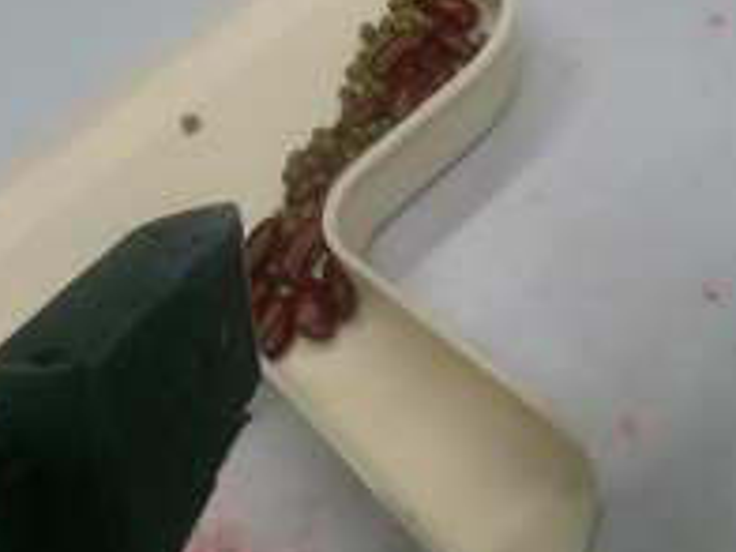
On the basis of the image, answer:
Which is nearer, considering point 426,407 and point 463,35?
point 426,407

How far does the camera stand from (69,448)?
0.075m

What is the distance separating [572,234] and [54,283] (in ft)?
0.384

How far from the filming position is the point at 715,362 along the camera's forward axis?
0.431ft

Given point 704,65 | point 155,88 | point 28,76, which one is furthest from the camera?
point 28,76

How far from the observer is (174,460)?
0.086 m

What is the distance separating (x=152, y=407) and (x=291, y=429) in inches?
2.92

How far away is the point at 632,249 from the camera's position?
5.88 inches

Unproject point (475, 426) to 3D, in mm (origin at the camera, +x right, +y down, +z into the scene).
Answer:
(19, 26, 141)

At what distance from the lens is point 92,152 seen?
0.722 feet

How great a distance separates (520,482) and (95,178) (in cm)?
13.4

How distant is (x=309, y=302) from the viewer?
0.539ft

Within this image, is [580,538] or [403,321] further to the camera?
[403,321]

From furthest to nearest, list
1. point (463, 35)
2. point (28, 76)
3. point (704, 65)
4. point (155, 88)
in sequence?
1. point (28, 76)
2. point (155, 88)
3. point (463, 35)
4. point (704, 65)

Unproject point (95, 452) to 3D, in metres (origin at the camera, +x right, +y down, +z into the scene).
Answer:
(-0.023, 0.015, 0.075)

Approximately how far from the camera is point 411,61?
19.2 cm

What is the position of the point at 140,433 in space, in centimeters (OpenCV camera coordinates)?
(-2.1, 1.5, 8.0)

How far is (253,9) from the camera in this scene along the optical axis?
0.232 m

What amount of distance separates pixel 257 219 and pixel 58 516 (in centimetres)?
11.5

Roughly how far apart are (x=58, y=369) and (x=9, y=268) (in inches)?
5.68

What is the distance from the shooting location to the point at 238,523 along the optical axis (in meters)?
0.148

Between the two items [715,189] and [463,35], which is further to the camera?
[463,35]

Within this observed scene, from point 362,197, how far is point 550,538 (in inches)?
2.91
